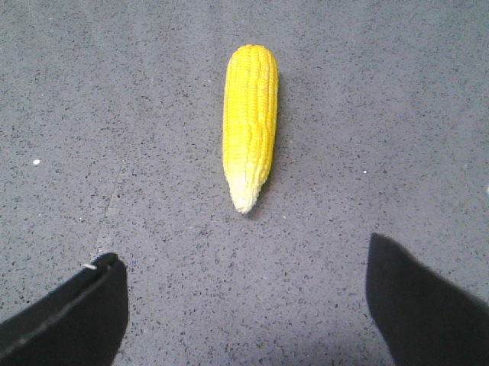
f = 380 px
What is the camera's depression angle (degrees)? 56
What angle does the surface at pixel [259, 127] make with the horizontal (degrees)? 21
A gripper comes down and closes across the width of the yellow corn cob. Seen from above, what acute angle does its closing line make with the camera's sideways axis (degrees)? 3
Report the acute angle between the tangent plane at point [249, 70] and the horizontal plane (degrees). 4
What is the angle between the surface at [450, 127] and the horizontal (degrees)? 0
